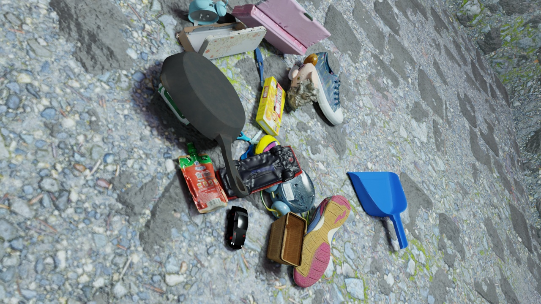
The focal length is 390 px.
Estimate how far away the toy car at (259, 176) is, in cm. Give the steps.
Edge pixels: (221, 183), (296, 158)
Real size across the view ≈ 17.9 cm
Size in the image = √((296 − 221)² + (183 − 158)²) = 79 px
Depth = focal length × real size ÷ size in the image = 390 × 17.9 ÷ 79 = 88.4 cm
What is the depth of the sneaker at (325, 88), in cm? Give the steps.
Edge pixels: (323, 51), (333, 124)
Real size across the view ≈ 22.6 cm
Size in the image = √((333 − 323)² + (124 − 51)²) = 74 px
Depth = focal length × real size ÷ size in the image = 390 × 22.6 ÷ 74 = 119.1 cm
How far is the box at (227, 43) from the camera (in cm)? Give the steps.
Edge pixels: (179, 40), (266, 32)
Real size across the view ≈ 21.9 cm
Size in the image = √((266 − 179)² + (40 − 32)²) = 87 px
Depth = focal length × real size ÷ size in the image = 390 × 21.9 ÷ 87 = 98.2 cm
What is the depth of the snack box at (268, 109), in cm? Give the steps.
Edge pixels: (275, 78), (265, 131)
Real size across the view ≈ 14.3 cm
Size in the image = √((275 − 265)² + (131 − 78)²) = 54 px
Depth = focal length × real size ÷ size in the image = 390 × 14.3 ÷ 54 = 103.3 cm
